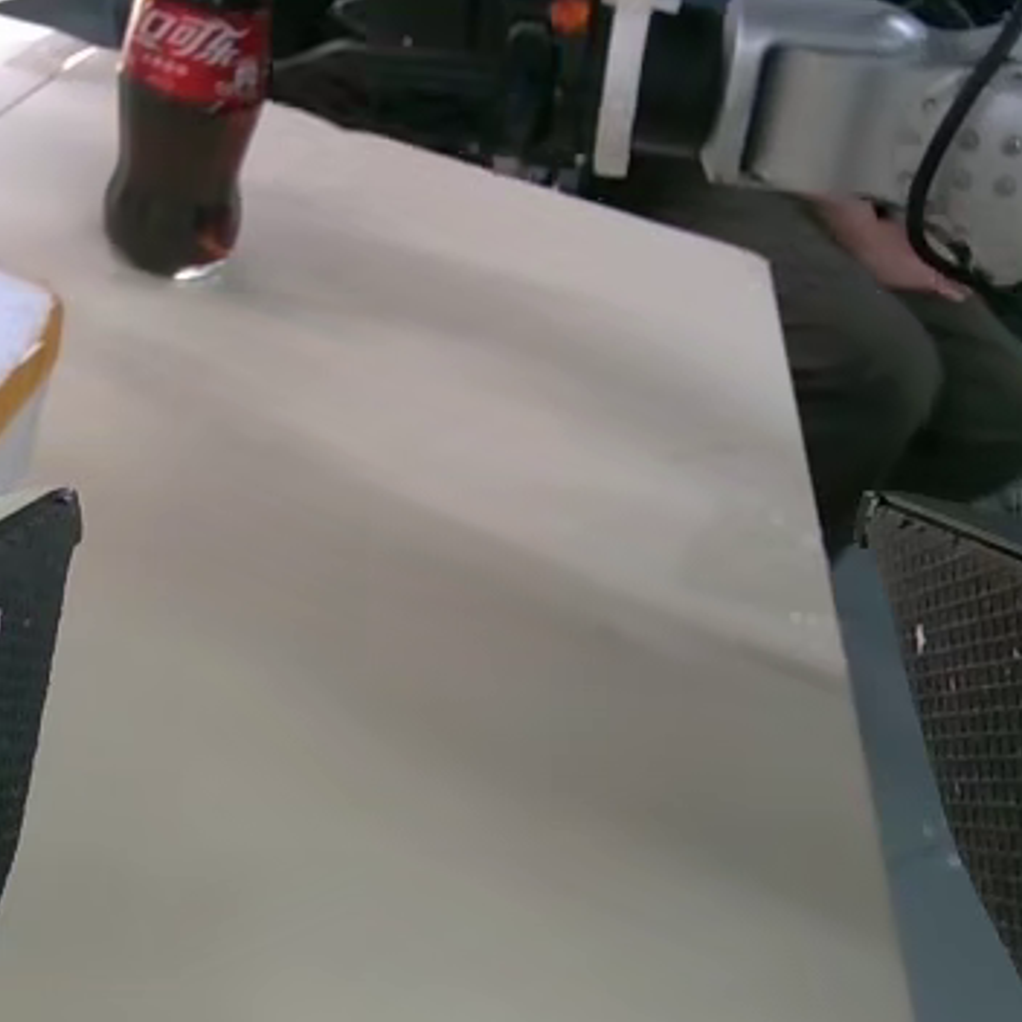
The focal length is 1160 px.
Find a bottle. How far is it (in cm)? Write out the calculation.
Location: (195, 56)
Endpoints: (132, 18), (269, 45)
Span in the image = sqrt((269 - 132)^2 + (45 - 18)^2) = 140 px
Physical span ≈ 5.2 cm
Depth = focal length * physical span / span in the image = 1160 * 5.2 / 140 = 43.1 cm
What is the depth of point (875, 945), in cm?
29.5
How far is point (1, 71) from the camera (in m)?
0.607
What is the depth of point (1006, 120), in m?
0.333
